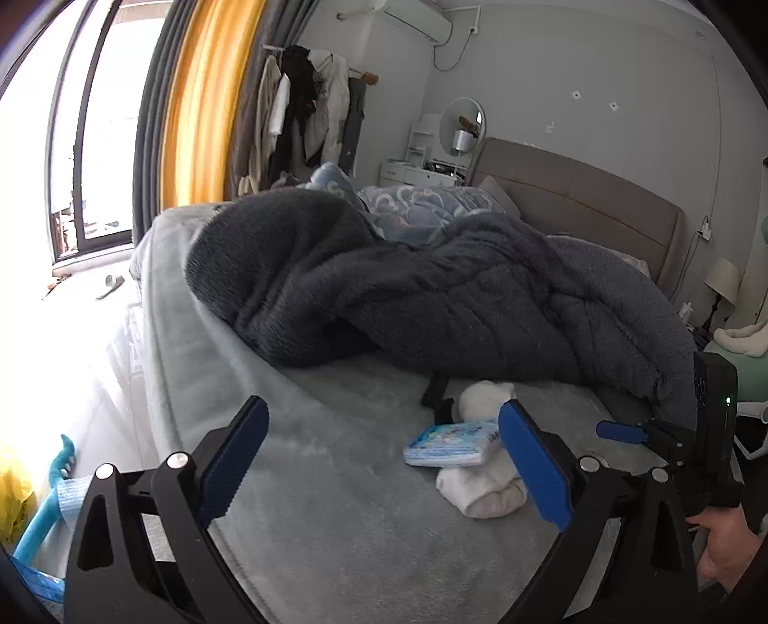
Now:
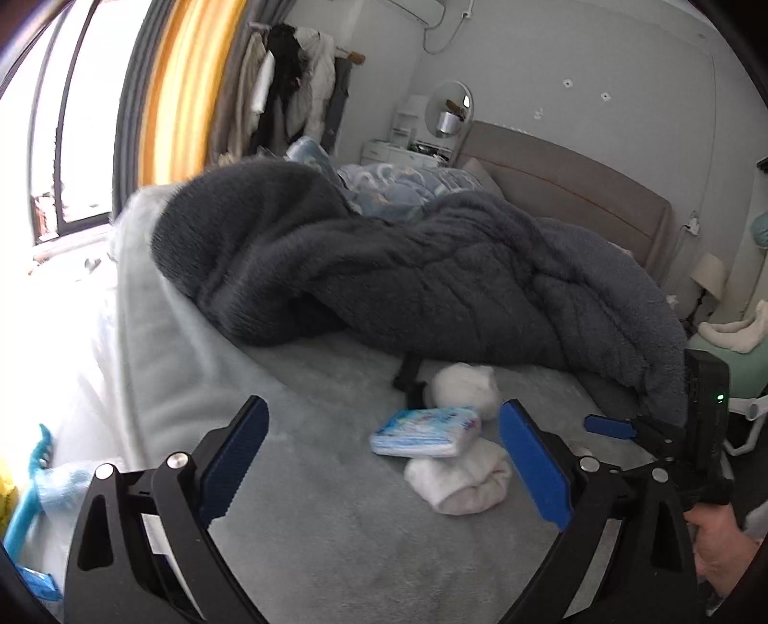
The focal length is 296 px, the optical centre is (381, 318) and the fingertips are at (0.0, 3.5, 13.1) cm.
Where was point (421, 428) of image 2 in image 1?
[450, 440]
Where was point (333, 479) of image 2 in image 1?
[369, 488]
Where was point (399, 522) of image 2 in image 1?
[430, 525]
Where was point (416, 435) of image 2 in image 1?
[446, 446]
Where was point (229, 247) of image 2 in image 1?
[265, 274]
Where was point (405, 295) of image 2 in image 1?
[432, 319]
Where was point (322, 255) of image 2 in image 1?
[356, 284]
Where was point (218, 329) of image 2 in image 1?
[255, 351]
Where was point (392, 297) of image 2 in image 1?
[421, 321]
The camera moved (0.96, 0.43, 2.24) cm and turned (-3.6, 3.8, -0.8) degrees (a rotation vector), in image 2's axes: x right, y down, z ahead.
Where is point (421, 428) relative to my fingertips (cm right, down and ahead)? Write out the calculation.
Match in image 1: (450, 440)
Lens distortion: too large to triangulate
Depth by eye ≈ 19.8 cm
Right of the camera ≈ 2.8 cm
Down from the camera ≈ 7.8 cm
From the fingertips = (right, down, depth) − fingertips = (2.8, 7.8, 19.8) − (0.0, 3.5, 13.1) = (2.8, 4.3, 6.7) cm
Would closing now pinch that exact spot? no
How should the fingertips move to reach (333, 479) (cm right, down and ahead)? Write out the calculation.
Match in image 1: (369, 488)
Lens distortion: too large to triangulate
Depth by eye ≈ 17.8 cm
Right of the camera ≈ -3.3 cm
Down from the camera ≈ 11.0 cm
From the fingertips = (right, down, depth) − fingertips = (-3.3, 11.0, 17.8) − (0.0, 3.5, 13.1) = (-3.3, 7.5, 4.7) cm
Would closing now pinch that exact spot? no
